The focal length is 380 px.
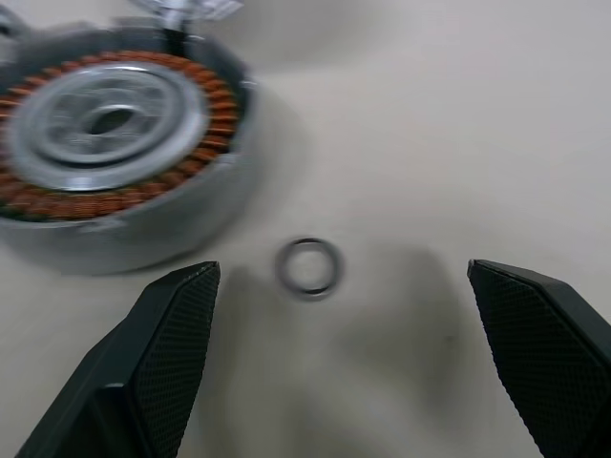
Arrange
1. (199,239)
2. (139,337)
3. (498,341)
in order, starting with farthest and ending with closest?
(199,239)
(498,341)
(139,337)

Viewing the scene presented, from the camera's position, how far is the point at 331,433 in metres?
0.09

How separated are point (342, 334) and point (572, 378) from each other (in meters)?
0.05

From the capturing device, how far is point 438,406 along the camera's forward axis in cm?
9.3

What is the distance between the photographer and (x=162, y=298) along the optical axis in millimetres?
71

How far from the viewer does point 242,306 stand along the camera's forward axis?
4.28 inches

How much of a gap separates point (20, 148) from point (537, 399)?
0.15 m

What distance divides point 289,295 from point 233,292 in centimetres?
1.7

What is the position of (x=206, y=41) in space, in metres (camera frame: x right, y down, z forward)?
(-0.034, -0.068, 0.135)

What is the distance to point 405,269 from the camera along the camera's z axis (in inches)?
4.53

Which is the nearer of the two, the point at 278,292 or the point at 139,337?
the point at 139,337

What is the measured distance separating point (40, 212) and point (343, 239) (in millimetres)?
87

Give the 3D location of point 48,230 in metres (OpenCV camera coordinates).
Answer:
(-0.065, 0.001, 0.096)

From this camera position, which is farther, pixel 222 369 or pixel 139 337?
pixel 222 369

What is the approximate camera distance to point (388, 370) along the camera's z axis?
99 mm

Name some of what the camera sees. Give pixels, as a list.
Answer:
- tiny ring (309,265)

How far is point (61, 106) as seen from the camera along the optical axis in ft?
0.40

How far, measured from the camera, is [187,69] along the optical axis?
134 mm
